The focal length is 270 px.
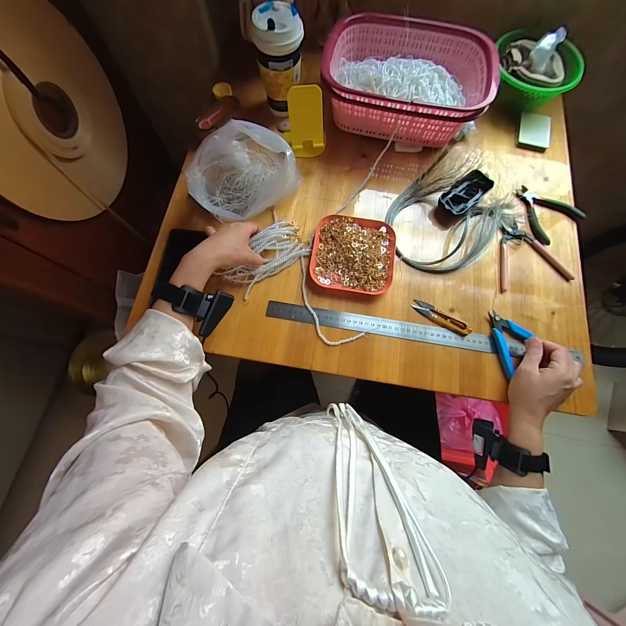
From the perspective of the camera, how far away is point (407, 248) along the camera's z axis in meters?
0.489

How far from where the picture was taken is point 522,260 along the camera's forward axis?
489 mm

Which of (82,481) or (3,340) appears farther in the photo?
(3,340)

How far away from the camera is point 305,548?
165 mm

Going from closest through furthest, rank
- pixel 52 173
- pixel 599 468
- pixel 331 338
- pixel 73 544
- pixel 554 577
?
pixel 73 544 < pixel 554 577 < pixel 331 338 < pixel 52 173 < pixel 599 468

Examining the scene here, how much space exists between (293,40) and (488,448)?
736 mm

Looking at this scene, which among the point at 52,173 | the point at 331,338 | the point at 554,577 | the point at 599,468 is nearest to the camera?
the point at 554,577

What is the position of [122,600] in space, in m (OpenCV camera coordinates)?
(-0.091, 0.137, 0.128)

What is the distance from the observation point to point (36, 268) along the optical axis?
571 millimetres

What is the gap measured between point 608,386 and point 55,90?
6.076 feet

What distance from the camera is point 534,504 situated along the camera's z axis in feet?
1.156

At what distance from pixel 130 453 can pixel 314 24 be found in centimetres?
86.9

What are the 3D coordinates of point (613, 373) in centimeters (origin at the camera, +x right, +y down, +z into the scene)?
(111.9, 22.4, 100.0)

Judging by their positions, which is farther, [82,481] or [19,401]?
[19,401]

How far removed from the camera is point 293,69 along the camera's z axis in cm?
49.8

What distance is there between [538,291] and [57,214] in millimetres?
971

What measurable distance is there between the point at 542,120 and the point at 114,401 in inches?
36.32

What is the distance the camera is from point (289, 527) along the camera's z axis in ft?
0.572

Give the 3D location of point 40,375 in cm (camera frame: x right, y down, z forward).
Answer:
(-102.5, 23.4, 101.2)

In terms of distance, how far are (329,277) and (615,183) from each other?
1.198 meters

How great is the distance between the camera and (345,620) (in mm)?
126

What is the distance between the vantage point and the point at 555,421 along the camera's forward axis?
1.184 meters

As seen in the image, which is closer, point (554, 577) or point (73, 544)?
point (73, 544)
